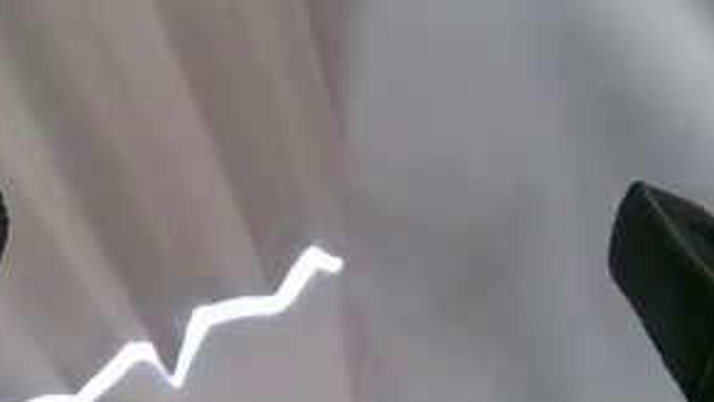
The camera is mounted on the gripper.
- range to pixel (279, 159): 1.36 meters
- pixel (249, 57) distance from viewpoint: 1.22 meters
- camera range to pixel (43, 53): 1.07 meters
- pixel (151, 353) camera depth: 1.40 meters
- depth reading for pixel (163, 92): 1.18 meters
